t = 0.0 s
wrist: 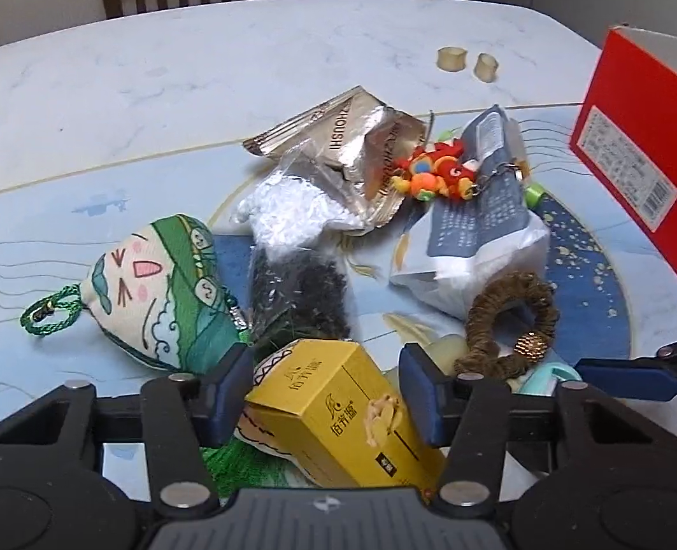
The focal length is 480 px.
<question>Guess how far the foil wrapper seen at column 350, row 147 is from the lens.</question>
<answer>The foil wrapper seen at column 350, row 147 sits about 10.3 inches away.</answer>
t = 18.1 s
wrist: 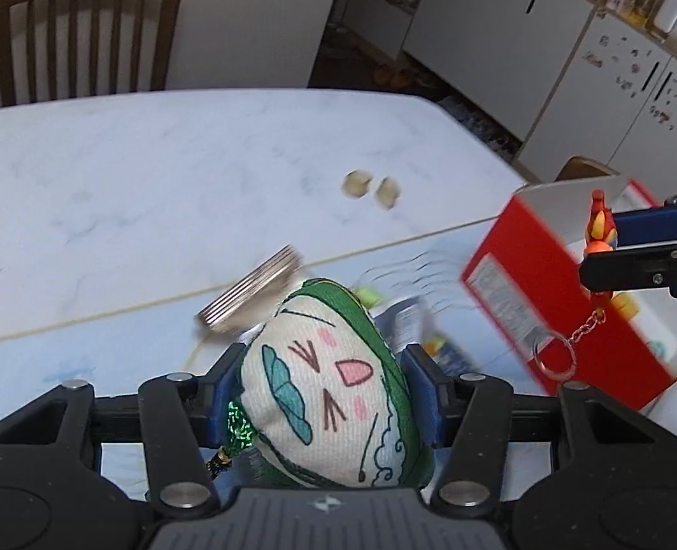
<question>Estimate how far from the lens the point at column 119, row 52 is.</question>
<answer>Around 39.1 inches.</answer>
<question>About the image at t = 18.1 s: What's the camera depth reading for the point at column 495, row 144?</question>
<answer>Close to 92.4 inches.</answer>
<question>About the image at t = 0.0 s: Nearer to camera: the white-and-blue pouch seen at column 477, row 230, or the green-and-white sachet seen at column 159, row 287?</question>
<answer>It looks like the green-and-white sachet is nearer.</answer>
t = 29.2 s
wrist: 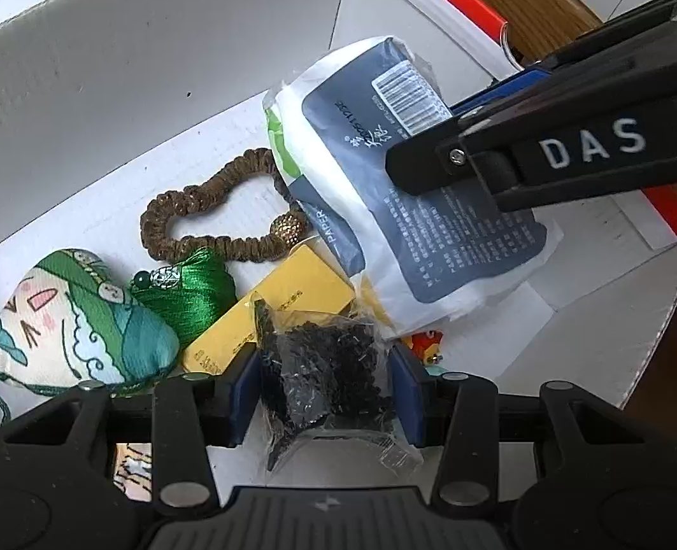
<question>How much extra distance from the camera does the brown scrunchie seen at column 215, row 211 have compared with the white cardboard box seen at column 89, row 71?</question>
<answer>Roughly 2.5 inches farther from the camera.</answer>
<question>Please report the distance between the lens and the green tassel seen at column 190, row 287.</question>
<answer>That's 7.3 inches.</answer>
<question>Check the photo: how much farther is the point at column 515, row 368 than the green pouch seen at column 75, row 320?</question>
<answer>The point at column 515, row 368 sits 2.8 inches further back.</answer>
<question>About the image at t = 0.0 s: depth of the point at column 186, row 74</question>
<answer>Roughly 14.9 inches from the viewpoint.</answer>
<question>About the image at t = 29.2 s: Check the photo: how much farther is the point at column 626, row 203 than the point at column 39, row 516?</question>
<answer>It's 4.7 inches farther away.</answer>
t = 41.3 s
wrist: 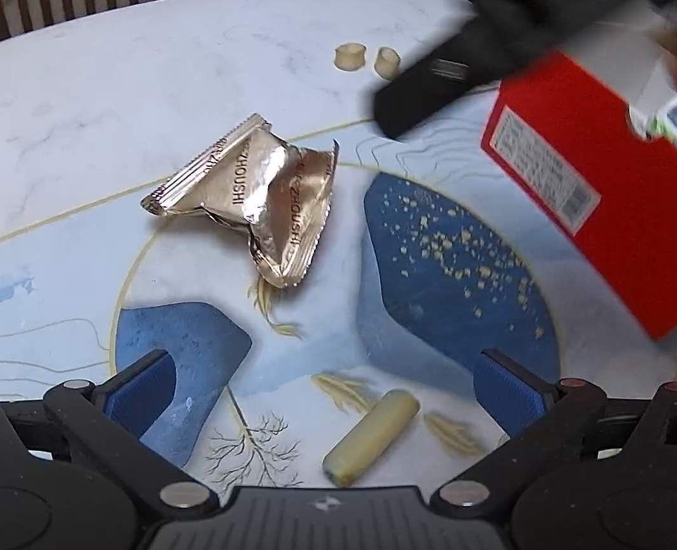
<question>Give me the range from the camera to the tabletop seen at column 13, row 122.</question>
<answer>It's roughly 12.2 inches from the lens.</answer>
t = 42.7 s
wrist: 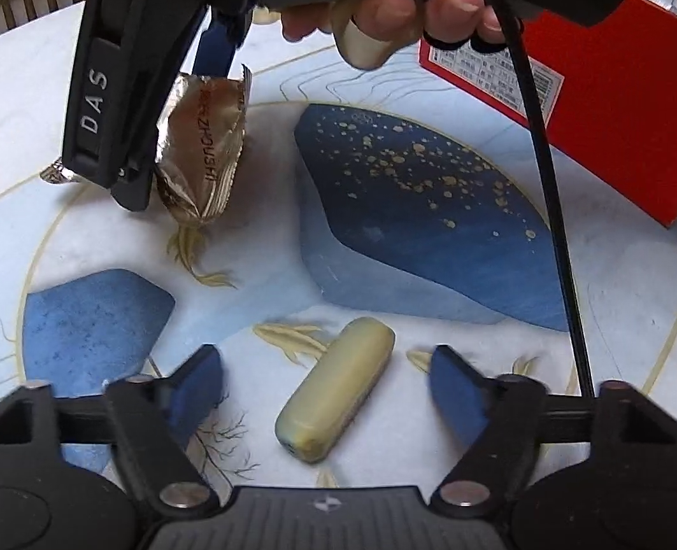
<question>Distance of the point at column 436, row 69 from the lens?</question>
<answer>It's roughly 12.1 inches from the lens.</answer>
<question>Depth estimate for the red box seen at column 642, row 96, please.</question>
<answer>The depth is 7.9 inches.</answer>
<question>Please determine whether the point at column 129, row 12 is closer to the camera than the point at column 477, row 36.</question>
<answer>Yes.</answer>
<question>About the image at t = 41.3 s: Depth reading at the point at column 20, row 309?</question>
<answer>About 8.8 inches.</answer>
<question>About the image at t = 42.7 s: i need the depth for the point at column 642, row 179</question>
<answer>It's about 8.9 inches away.</answer>
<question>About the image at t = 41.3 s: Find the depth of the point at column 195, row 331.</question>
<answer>About 9.3 inches from the camera.</answer>
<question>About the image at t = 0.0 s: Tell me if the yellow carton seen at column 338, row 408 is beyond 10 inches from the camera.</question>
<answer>No.</answer>
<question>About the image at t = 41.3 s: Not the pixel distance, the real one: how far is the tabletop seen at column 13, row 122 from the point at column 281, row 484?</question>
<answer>It's about 13.5 inches.</answer>
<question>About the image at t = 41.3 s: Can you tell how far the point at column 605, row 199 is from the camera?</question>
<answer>It's 10.8 inches away.</answer>
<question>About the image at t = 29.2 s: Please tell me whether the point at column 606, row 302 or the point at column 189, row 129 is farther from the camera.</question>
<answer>My answer is the point at column 189, row 129.</answer>
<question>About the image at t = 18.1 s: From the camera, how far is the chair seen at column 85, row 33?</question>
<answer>It's about 35.7 inches away.</answer>
